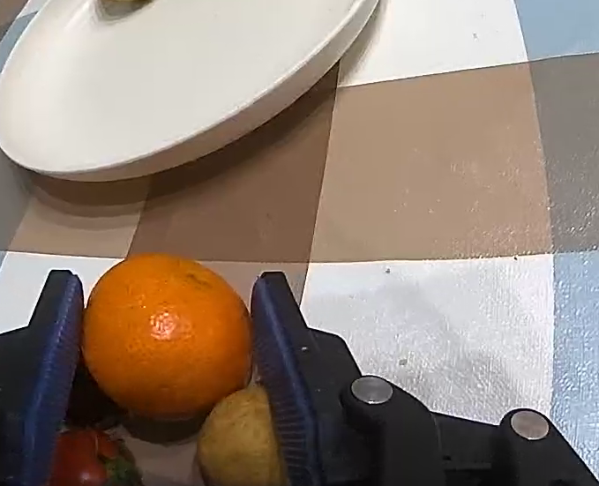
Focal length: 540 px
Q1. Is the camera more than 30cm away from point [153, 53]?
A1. No.

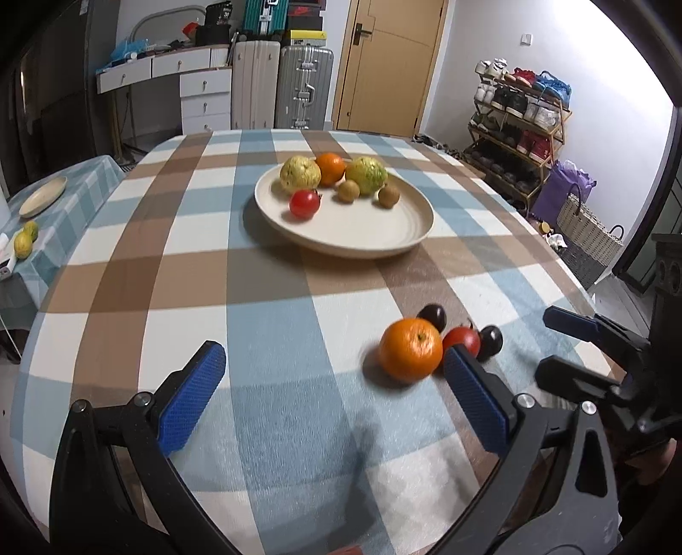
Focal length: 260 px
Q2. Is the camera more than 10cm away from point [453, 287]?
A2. Yes.

